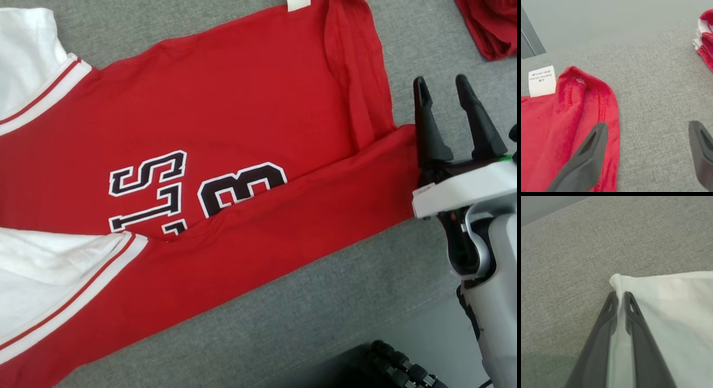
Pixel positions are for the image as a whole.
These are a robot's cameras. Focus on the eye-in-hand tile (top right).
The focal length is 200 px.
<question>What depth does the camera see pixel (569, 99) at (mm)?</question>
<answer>The depth is 190 mm.</answer>
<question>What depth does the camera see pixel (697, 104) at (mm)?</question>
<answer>The depth is 167 mm.</answer>
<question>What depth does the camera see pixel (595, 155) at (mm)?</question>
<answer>The depth is 86 mm.</answer>
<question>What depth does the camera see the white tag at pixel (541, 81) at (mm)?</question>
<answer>The depth is 217 mm.</answer>
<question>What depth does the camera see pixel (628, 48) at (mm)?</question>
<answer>The depth is 277 mm.</answer>
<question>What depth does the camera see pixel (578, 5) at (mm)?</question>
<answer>The depth is 571 mm.</answer>
